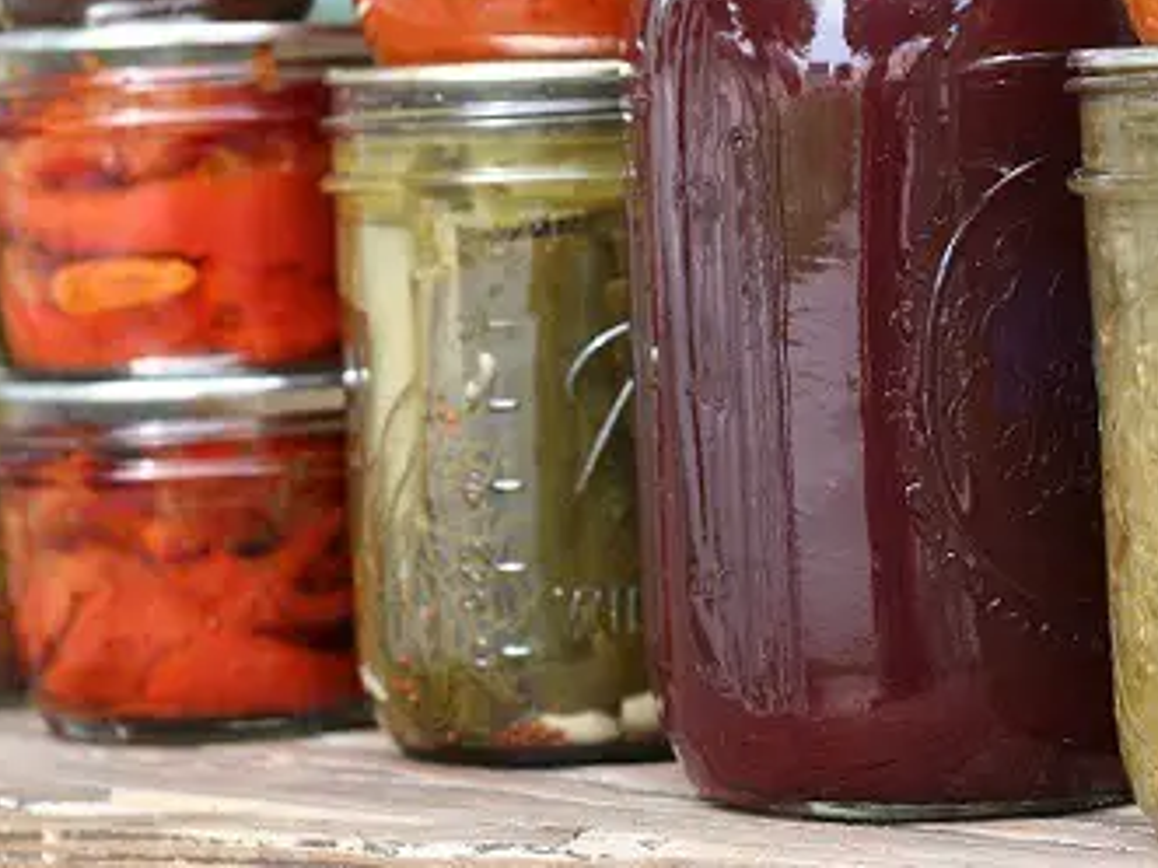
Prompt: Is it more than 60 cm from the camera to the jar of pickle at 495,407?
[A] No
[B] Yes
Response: B

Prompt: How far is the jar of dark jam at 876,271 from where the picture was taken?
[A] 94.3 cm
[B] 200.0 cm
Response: A

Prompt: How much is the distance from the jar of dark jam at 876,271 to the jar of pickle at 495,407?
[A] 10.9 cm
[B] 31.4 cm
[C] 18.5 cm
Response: A

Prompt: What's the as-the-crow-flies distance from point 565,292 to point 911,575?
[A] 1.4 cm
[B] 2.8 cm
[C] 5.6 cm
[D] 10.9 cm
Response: D

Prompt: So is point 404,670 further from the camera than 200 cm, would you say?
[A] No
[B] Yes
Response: A

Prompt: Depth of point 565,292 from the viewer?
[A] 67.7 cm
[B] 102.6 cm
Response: B

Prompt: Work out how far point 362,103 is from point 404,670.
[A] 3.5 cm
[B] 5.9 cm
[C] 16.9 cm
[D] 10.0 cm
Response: D

